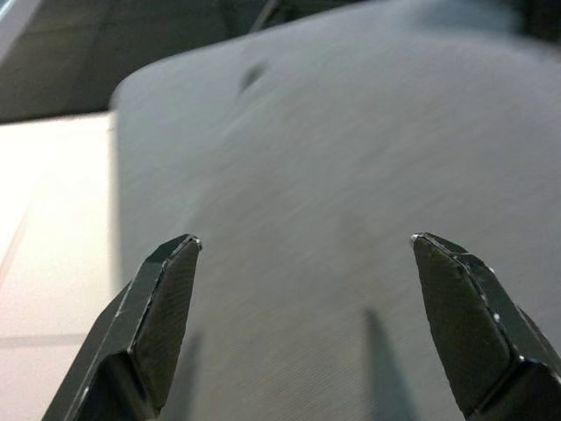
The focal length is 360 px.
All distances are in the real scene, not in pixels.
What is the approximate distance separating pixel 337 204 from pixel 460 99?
11.5 centimetres

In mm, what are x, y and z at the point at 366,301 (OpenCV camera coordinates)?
(37, 41, 162)

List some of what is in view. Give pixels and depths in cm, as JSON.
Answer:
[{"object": "pillow", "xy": [333, 174], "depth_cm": 20.4}]

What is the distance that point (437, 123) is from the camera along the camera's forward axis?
8.57 inches

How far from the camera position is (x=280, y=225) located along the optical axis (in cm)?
19.2

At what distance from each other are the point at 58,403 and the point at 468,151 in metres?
0.213

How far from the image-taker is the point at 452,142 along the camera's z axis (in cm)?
20.8

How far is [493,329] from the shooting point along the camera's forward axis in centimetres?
7.1

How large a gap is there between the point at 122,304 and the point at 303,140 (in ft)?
0.560

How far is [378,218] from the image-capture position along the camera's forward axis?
183 mm

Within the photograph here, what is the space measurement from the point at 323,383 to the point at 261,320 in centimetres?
3.9

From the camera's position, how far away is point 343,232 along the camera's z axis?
182 millimetres

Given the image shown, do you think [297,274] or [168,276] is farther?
[297,274]

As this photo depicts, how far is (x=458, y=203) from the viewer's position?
184mm

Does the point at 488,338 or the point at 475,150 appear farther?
the point at 475,150

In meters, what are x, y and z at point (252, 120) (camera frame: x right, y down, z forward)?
(-0.024, -0.066, 0.263)

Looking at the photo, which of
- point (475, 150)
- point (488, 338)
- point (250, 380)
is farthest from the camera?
point (475, 150)

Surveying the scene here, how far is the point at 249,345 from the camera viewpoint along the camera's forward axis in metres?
0.163
